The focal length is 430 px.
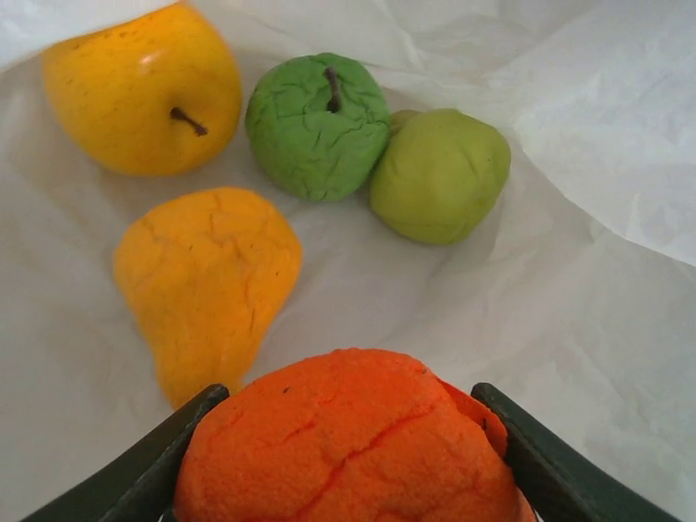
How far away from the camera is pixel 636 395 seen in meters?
0.246

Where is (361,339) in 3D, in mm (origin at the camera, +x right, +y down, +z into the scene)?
(9, 41, 213)

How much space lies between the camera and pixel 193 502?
67 millimetres

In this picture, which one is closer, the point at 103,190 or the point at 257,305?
the point at 257,305

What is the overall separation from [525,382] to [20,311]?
245 mm

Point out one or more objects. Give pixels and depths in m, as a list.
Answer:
- orange fruit (348,462): 0.067 m

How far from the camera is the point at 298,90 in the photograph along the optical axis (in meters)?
0.195

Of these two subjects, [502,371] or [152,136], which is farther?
[502,371]

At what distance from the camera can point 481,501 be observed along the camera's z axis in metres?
0.068

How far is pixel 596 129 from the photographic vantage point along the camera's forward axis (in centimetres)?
33.4

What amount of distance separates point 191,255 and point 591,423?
0.738ft

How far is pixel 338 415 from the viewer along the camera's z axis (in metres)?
0.073

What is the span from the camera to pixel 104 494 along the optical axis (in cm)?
6.0

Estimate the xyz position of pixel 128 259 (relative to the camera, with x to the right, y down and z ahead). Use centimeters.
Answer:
(-7.9, 0.0, 15.6)

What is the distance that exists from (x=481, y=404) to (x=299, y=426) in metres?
0.037

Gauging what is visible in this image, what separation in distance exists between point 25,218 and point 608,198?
359mm

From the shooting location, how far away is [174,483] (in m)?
0.073
